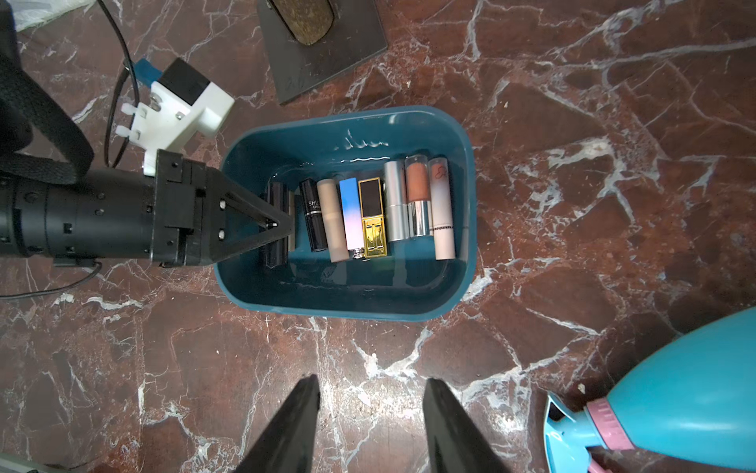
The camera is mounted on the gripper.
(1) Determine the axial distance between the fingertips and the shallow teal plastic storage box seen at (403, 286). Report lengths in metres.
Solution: about 0.161 meters
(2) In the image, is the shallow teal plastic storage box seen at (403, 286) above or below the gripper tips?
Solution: above
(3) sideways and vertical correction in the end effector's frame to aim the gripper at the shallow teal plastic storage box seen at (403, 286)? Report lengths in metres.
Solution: right: 0.033 meters, down: 0.076 meters
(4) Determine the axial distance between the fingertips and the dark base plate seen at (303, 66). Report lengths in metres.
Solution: about 0.316 meters
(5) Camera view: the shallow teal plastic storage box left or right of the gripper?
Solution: right
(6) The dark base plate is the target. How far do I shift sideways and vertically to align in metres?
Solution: left: 0.084 meters, up: 0.117 meters
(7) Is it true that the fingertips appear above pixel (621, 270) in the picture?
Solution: no
